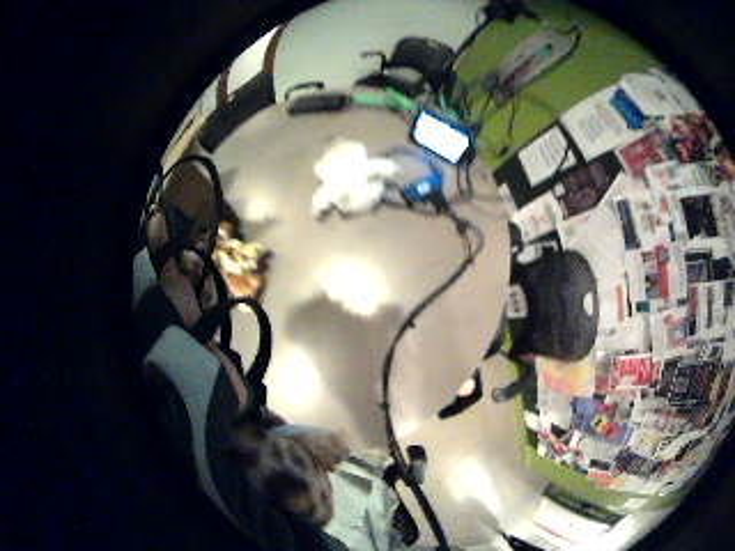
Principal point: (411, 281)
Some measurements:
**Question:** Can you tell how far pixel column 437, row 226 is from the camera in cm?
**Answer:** 31.0 cm

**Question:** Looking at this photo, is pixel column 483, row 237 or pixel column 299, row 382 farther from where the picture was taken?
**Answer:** pixel column 483, row 237

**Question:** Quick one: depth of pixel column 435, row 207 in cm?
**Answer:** 30.2 cm

